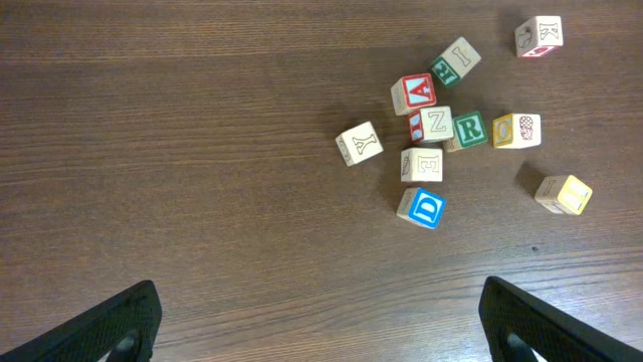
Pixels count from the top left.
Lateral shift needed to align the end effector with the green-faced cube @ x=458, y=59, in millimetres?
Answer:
For the green-faced cube @ x=458, y=59: 132 millimetres right.
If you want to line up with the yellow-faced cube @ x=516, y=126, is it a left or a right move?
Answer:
Confirmed: right.
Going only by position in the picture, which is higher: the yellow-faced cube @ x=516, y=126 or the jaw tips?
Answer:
In the picture, the yellow-faced cube @ x=516, y=126 appears higher than the jaw tips.
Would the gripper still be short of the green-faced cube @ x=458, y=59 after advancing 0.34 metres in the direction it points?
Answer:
No.
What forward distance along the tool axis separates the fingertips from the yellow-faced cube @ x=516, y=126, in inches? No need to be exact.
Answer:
Looks like 9 inches.
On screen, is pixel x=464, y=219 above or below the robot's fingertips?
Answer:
Pixel x=464, y=219 appears above the robot's fingertips in the picture.
